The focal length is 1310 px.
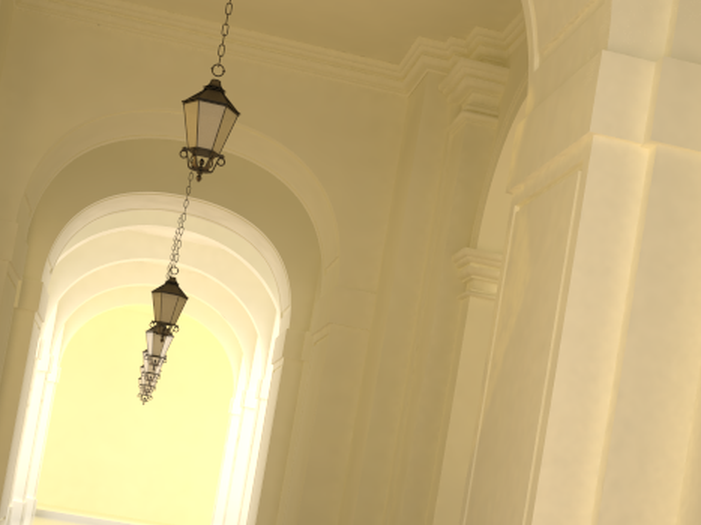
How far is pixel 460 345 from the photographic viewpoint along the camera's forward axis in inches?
516

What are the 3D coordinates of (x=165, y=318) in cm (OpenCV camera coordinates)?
(-243, 75, 1744)

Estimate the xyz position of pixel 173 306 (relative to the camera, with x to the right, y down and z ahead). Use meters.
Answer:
(-2.33, 0.60, 17.44)

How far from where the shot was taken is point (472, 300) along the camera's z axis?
516 inches

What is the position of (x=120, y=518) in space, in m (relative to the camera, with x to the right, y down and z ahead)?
(-6.76, 7.51, 38.15)

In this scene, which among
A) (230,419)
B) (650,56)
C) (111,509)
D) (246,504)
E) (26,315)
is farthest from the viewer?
(111,509)

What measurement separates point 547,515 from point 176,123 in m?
10.2

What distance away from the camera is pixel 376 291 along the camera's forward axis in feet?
49.6

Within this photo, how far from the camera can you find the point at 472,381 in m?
13.0

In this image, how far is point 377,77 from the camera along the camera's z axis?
15404mm

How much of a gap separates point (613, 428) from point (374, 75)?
31.2ft

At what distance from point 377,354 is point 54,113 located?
4.43m

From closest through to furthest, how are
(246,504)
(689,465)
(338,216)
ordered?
1. (689,465)
2. (338,216)
3. (246,504)

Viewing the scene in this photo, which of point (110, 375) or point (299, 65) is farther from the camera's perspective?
point (110, 375)

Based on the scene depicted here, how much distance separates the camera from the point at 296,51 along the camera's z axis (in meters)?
15.2

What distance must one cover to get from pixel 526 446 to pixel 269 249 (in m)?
13.6

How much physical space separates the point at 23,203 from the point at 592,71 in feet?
30.8

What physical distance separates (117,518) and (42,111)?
24891mm

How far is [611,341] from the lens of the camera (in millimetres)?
6562

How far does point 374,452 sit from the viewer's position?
13.8 metres

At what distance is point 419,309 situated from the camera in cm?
1400

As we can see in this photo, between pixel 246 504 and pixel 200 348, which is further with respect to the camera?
pixel 200 348

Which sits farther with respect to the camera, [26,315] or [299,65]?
[26,315]
